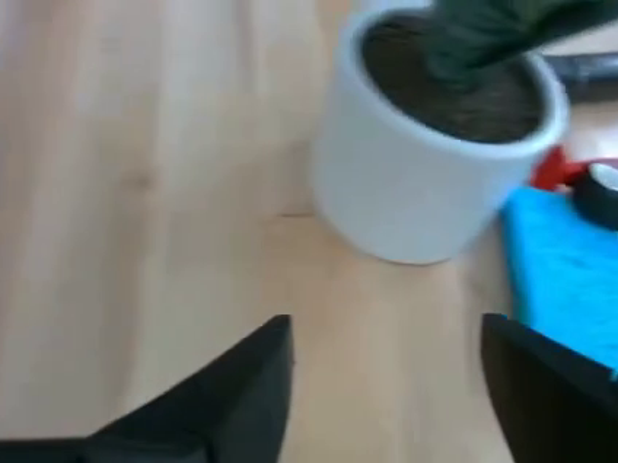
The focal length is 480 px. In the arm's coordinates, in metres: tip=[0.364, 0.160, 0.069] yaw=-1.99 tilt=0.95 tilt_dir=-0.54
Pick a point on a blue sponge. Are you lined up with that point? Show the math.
Blue sponge: at (575, 278)
Spot straight below the gripper: (346, 429)
Offset right in the image ≈ 0.106 m
Offset up in the image ≈ 0.070 m
Image right, in the arm's axes = (cos(yaw), sin(yaw)) = (cos(-1.99), sin(-1.99)) = (-0.407, -0.913)
Image up, in the arm's axes = (-sin(yaw), cos(yaw)) = (0.913, -0.407)
Move = offset right × image right + offset up × image up = 0.106 × (-0.407, -0.913) + 0.070 × (0.913, -0.407) = (0.021, -0.125) m
Target = tip + move = (0.364, 0.160) + (0.021, -0.125) = (0.385, 0.035) m
Length of the move = √(0.021² + (-0.125)²) = 0.127 m
Lined up (within 0.02 m)? 0.127 ≥ 0.02, so no
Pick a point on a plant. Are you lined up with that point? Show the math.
Plant: at (483, 29)
Spot straight below the gripper: (346, 429)
Offset right in the image ≈ 0.027 m
Offset up in the image ≈ 0.101 m
Image right, in the arm's axes = (cos(yaw), sin(yaw)) = (cos(-1.99), sin(-1.99)) = (-0.407, -0.913)
Image up, in the arm's axes = (-sin(yaw), cos(yaw)) = (0.913, -0.407)
Move = offset right × image right + offset up × image up = 0.027 × (-0.407, -0.913) + 0.101 × (0.913, -0.407) = (0.081, -0.066) m
Target = tip + move = (0.364, 0.160) + (0.081, -0.066) = (0.445, 0.094) m
Length of the move = √(0.081² + (-0.066)²) = 0.104 m
Lined up (within 0.02 m)? 0.104 ≥ 0.02, so no
